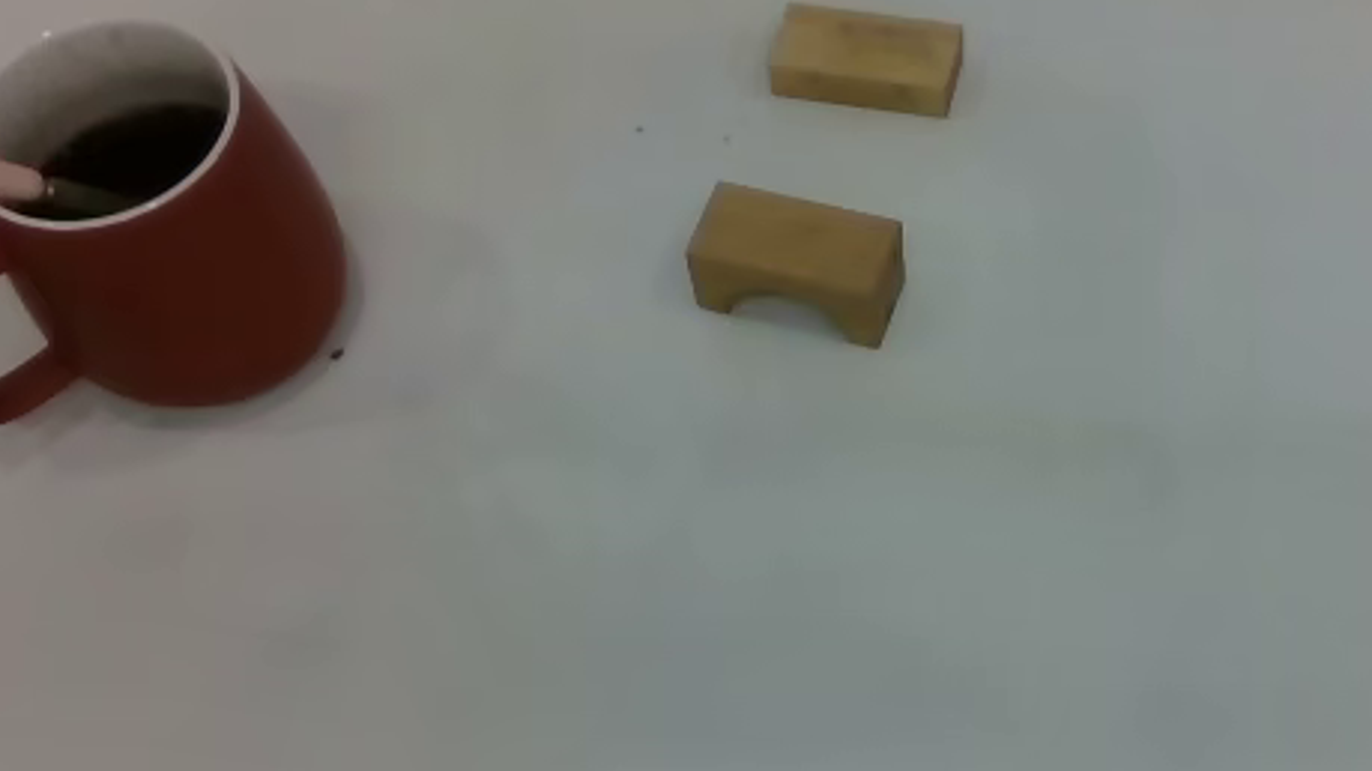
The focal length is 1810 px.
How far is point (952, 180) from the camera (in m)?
0.605
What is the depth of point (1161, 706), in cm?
51.2
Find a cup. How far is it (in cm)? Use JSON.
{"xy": [183, 243], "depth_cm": 50.5}
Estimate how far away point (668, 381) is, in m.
0.565
